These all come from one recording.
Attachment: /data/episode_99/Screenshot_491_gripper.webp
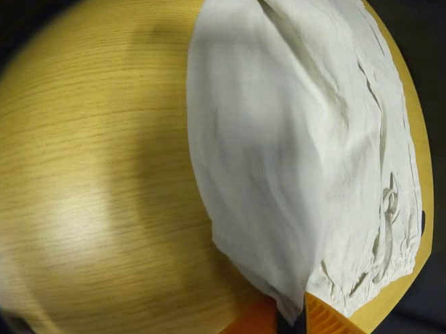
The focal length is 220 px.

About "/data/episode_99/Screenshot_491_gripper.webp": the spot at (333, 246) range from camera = 12.8 cm
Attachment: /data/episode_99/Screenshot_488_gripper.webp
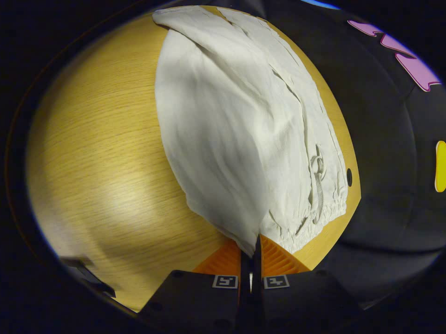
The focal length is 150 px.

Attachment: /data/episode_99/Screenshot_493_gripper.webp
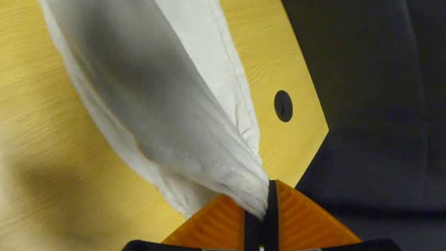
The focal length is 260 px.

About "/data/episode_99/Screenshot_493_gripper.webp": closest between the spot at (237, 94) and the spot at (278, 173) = the spot at (237, 94)
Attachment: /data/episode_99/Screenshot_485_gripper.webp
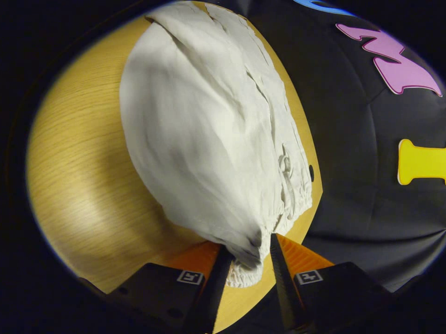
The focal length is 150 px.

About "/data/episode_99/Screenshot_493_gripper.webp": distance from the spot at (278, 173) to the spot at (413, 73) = 27.4 cm
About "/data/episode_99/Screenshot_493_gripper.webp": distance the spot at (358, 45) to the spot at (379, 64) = 4.8 cm
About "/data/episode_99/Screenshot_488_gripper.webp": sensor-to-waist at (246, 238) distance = 11.3 cm
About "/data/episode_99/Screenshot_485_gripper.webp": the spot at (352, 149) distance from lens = 32.4 cm
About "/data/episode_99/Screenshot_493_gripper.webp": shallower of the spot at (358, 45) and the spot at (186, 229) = the spot at (186, 229)
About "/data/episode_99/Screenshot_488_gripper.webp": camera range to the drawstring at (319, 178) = 18.4 cm
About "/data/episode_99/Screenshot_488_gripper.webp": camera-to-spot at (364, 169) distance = 31.5 cm
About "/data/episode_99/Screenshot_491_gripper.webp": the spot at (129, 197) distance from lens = 9.3 cm
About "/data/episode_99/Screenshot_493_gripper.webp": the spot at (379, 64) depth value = 32.2 cm
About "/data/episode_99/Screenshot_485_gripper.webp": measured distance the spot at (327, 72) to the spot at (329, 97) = 10.1 cm
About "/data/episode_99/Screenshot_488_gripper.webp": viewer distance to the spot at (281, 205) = 14.2 cm
